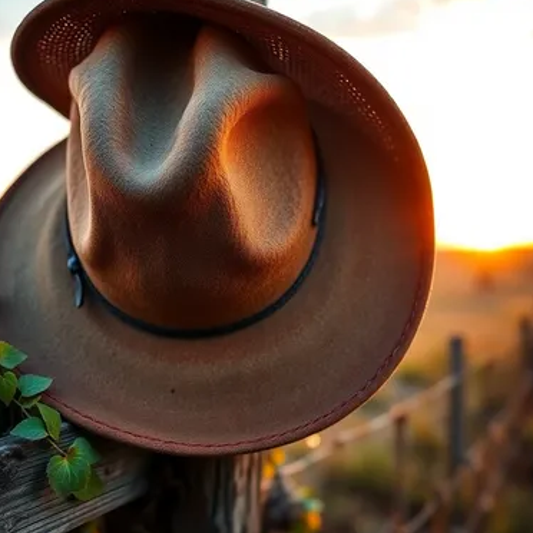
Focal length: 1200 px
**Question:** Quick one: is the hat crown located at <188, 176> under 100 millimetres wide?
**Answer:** No.

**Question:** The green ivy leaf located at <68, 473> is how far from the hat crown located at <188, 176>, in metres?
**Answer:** 0.194

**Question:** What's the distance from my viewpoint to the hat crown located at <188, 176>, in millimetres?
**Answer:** 708

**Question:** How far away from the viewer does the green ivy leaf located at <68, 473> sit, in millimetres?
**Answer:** 727

